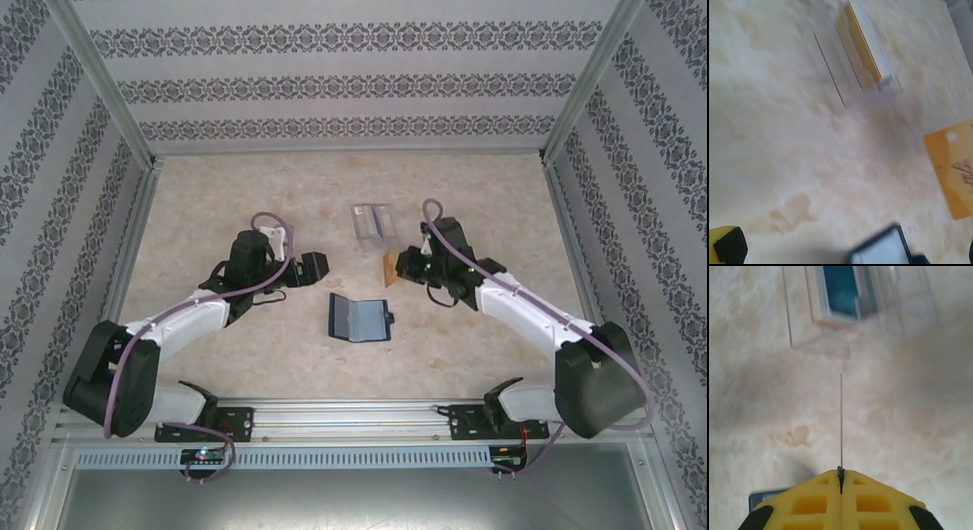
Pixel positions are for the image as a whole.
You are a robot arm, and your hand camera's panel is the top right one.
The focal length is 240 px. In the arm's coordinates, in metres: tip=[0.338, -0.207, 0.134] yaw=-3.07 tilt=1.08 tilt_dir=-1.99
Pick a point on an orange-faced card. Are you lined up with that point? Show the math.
Orange-faced card: pixel (865, 43)
Spot straight below the gripper: (745, 250)
Gap right in the image: about 0.053 m
Gap up in the image: about 0.187 m
Image right, in the arm's axes = (cos(yaw), sin(yaw)) = (cos(-3.07), sin(-3.07)) = (-0.997, -0.072)
Image up, in the arm's axes = (-sin(yaw), cos(yaw)) = (0.072, -0.997)
Move = gap right * image right + gap up * image up = 0.053 * (-0.997, -0.072) + 0.187 * (0.072, -0.997) = (-0.039, -0.190) m
New position = tip + move = (0.338, -0.207) + (-0.039, -0.190) = (0.299, -0.397) m
Length of the move = sqrt((-0.039)^2 + (-0.190)^2) = 0.194 m
Lined up (within 0.02 m)? 0.194 >= 0.02, so no
